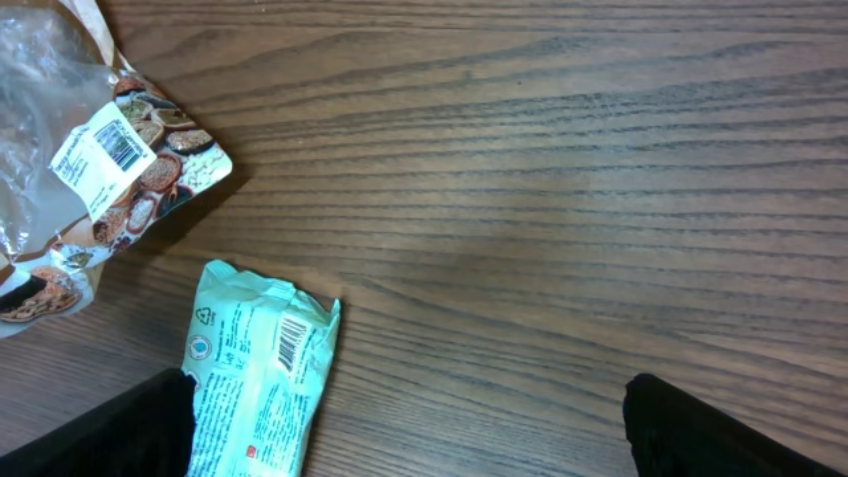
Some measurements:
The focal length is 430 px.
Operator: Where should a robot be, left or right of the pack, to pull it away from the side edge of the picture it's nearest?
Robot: right
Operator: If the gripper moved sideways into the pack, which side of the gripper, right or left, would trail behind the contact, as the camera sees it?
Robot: right
